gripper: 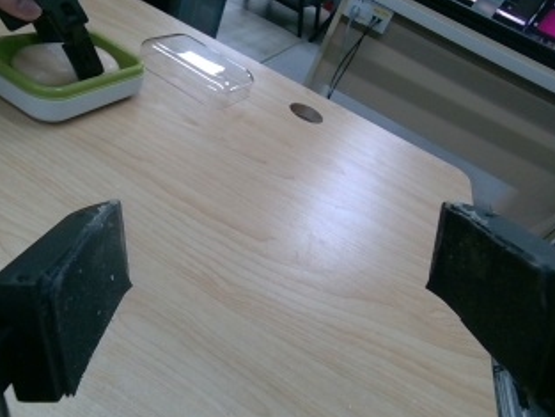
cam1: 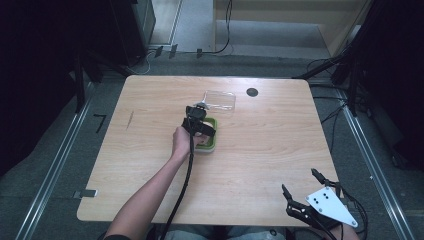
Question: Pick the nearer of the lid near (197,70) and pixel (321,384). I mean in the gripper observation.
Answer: pixel (321,384)

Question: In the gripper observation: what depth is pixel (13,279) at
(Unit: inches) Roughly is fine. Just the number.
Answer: 2

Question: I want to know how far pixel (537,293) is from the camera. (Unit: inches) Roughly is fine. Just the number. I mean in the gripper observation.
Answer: 3

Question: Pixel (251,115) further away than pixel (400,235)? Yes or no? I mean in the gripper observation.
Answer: Yes

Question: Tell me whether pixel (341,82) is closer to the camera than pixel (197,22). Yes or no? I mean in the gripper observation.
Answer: Yes

